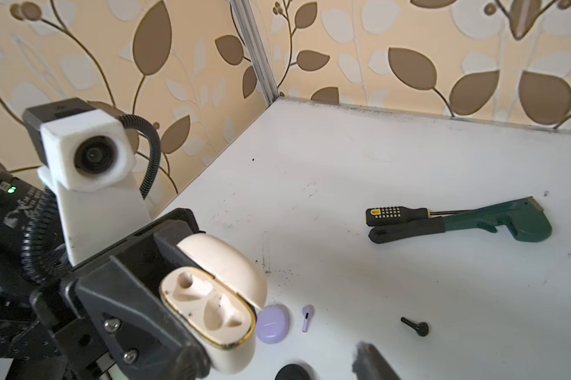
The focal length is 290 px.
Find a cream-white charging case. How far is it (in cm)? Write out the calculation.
Location: (208, 303)
Endpoints: (186, 325), (258, 268)
Span in the image = √((258 − 186)² + (325 − 268)²) = 92 px
Physical span ≈ 4.0 cm
Depth = focal length × physical span ÷ span in the image = 290 × 4.0 ÷ 92 = 12.6 cm
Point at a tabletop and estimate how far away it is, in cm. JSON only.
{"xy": [434, 159], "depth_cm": 53.3}
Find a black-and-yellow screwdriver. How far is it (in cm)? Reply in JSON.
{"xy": [395, 213], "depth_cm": 45.2}
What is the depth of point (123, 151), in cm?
15.6
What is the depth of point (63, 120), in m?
0.145
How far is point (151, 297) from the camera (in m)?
0.142
